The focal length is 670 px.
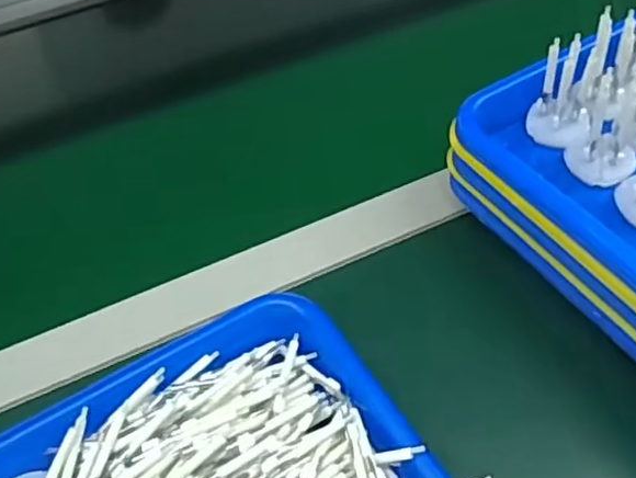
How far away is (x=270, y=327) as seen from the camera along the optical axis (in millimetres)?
382

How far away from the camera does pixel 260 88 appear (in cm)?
85.5

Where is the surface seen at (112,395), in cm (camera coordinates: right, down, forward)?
(-10.9, 8.1, 35.4)

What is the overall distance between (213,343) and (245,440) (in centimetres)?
6.6

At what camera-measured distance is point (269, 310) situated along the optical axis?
0.38m

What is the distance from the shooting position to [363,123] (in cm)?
88.1

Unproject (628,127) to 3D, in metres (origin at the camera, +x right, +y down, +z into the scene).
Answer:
(0.179, -0.066, 0.390)

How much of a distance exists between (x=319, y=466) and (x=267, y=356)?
2.79 inches

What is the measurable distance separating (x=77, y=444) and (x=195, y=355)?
2.88 inches

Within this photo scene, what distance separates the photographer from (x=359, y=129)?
88.2 cm

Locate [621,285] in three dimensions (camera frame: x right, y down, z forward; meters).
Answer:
(0.148, 0.022, 0.339)

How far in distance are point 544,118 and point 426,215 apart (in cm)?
9.4

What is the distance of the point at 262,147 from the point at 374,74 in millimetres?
177

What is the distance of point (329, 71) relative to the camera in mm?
862

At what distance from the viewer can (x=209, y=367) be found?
0.37 m

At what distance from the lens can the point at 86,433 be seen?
13.44 inches

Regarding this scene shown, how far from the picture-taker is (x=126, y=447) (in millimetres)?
335
